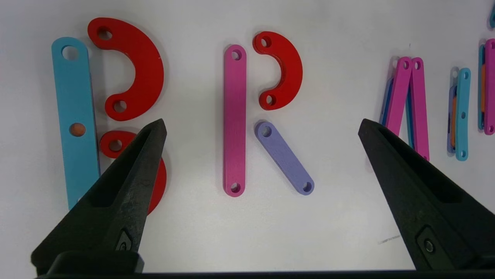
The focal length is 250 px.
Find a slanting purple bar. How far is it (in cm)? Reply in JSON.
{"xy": [285, 158], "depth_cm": 23.4}
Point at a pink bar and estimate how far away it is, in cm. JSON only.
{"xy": [234, 119], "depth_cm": 21.3}
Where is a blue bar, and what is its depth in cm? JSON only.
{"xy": [75, 119], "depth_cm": 16.8}
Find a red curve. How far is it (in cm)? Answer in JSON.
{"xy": [293, 71], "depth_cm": 23.0}
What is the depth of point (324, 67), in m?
0.251
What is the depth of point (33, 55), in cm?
16.7
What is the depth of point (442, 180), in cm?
8.0
